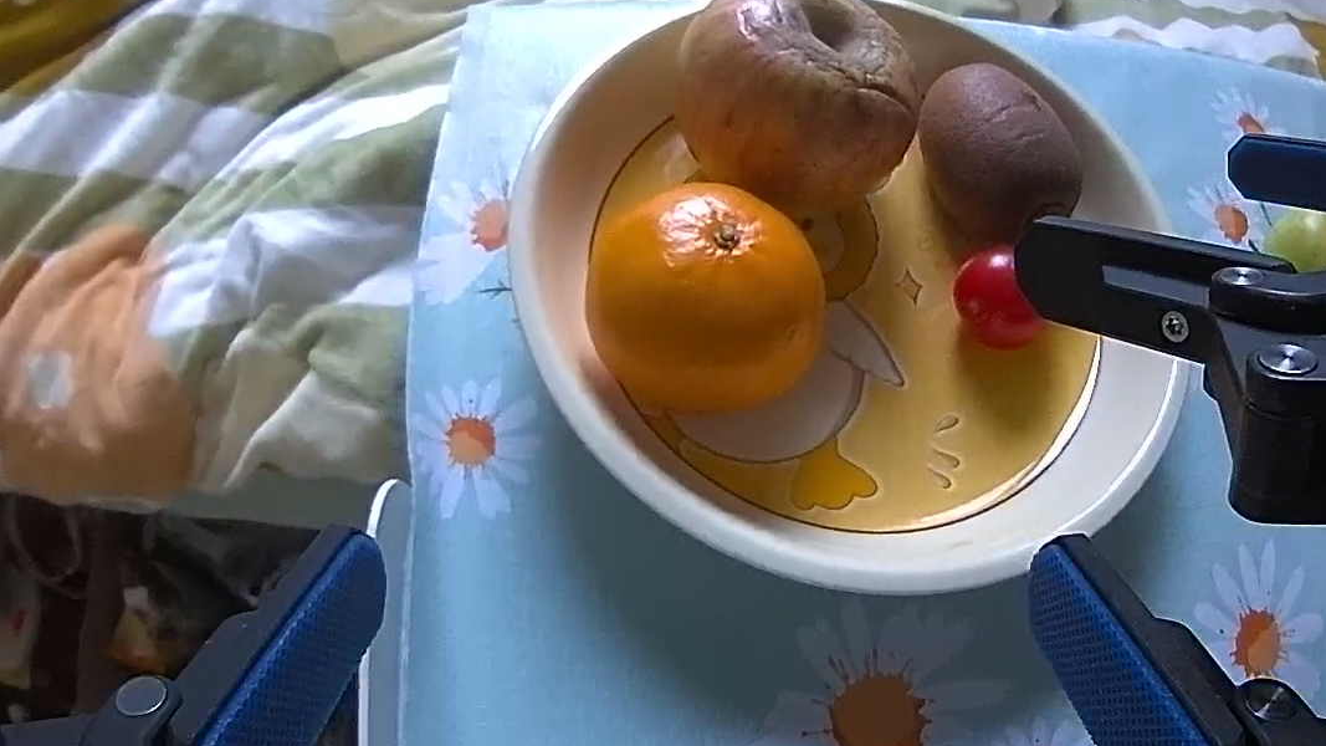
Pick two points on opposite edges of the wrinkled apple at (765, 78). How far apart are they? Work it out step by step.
Physical size: about 6.8 cm
Edges: (682, 37), (908, 150)
Size in the image = sqrt((908 - 682)^2 + (150 - 37)^2) = 253 px
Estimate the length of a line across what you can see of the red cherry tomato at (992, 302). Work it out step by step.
Physical size: about 2.8 cm
Edges: (971, 256), (1014, 348)
Size in the image = sqrt((1014 - 971)^2 + (348 - 256)^2) = 102 px
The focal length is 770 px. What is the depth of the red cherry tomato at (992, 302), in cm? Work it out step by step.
Distance from the camera = focal length * physical size / size in the image = 770 * 2.8 / 102 = 21.1 cm
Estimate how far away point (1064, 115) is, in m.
0.24
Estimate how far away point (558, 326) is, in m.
0.18
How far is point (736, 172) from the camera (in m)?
0.20
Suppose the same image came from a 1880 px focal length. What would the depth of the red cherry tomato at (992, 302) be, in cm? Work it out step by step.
Distance from the camera = focal length * physical size / size in the image = 1880 * 2.8 / 102 = 51.6 cm
